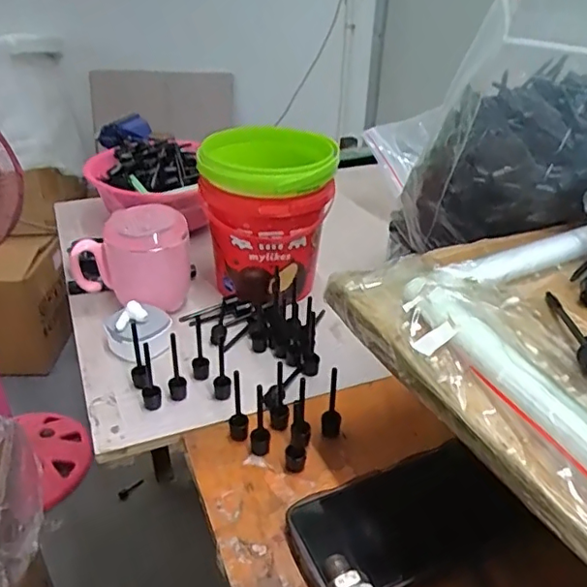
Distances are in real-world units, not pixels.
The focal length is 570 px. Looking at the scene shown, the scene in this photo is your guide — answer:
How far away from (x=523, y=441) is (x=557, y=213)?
0.837 feet

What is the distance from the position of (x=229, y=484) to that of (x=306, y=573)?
0.279 feet

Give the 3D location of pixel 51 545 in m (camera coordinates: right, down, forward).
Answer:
(-0.494, 0.516, 1.159)

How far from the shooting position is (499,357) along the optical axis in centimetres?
29.0

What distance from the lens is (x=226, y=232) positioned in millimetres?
559

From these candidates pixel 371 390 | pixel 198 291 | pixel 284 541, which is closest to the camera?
pixel 284 541

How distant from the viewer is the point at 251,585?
339mm

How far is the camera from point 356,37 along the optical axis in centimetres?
171.2

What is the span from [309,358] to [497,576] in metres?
0.223

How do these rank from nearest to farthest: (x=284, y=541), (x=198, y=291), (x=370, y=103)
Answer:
(x=284, y=541)
(x=198, y=291)
(x=370, y=103)

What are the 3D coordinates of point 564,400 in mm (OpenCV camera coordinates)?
(126, 50, 265)

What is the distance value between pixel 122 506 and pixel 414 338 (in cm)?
110.6

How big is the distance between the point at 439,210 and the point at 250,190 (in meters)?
0.167

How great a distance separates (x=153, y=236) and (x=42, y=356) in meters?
1.150

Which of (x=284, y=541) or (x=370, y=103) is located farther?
(x=370, y=103)

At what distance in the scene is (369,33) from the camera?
5.796 feet

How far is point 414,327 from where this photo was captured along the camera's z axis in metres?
0.329

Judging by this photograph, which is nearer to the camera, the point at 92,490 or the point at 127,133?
the point at 127,133

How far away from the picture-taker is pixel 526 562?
0.361 meters

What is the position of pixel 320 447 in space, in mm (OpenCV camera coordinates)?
(20, 116, 429)

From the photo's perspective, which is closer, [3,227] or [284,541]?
[284,541]

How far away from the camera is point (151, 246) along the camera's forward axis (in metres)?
0.525

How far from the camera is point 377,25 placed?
167.8 centimetres
